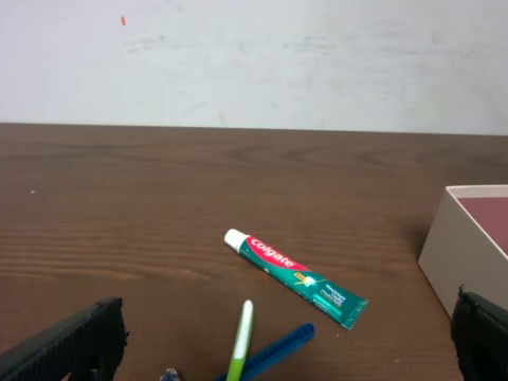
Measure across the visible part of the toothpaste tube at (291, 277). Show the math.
Actual size ≈ 14.2 cm
Opposite edges: (225, 240), (357, 315)
Size in the image = sqrt((357 - 225)^2 + (315 - 240)^2) = 152 px
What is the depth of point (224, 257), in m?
0.338
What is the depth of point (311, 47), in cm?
53.7
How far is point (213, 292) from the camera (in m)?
0.302
